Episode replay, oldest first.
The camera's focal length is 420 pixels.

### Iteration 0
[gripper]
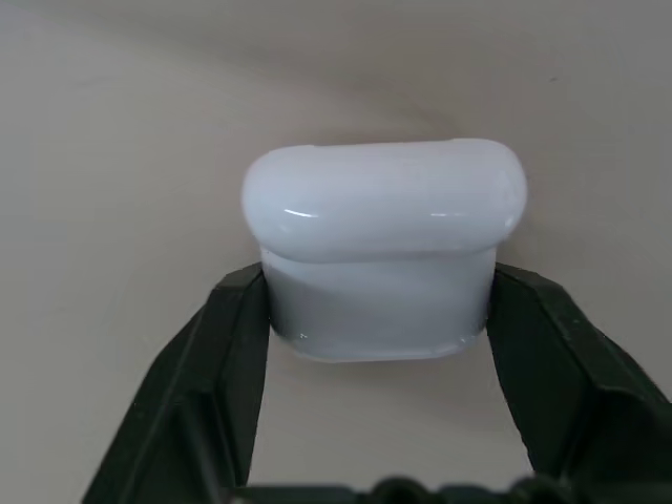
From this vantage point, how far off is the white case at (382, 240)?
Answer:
0.072 m
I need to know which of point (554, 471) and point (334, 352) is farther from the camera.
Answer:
Point (334, 352)

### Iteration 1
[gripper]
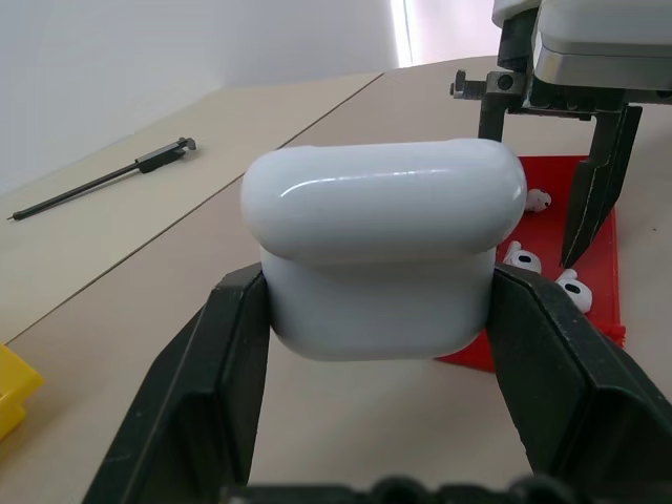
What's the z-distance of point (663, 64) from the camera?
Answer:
0.104 m
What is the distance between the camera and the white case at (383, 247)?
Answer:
0.075 m
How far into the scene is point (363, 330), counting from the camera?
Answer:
0.089 m

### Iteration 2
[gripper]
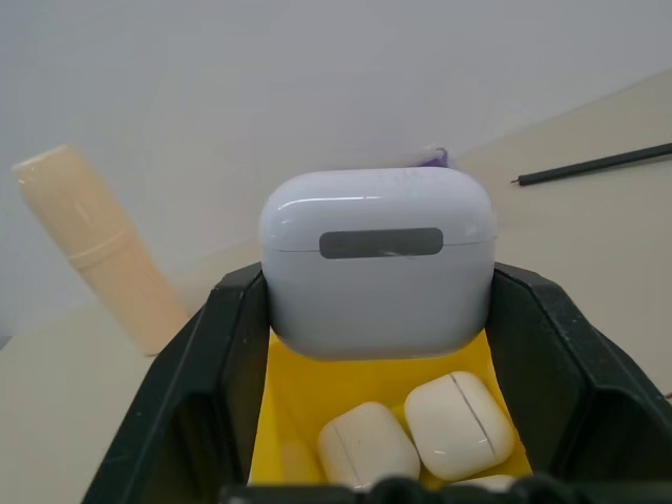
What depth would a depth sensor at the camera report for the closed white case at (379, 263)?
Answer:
0.083 m
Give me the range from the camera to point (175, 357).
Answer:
0.065 m
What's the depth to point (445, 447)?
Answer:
0.177 m
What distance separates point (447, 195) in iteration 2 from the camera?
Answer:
0.081 m
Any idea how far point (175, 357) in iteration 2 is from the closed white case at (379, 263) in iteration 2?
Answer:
0.041 m
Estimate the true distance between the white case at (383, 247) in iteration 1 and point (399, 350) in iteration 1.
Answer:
0.028 m
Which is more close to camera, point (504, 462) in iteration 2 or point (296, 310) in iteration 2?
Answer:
Point (296, 310) in iteration 2
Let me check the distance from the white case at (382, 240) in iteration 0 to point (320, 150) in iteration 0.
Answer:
0.021 m
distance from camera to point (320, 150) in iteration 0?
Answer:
0.078 m
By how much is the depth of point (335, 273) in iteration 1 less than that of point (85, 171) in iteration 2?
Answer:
0.244 m
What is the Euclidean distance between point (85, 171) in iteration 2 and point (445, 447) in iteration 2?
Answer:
0.327 m
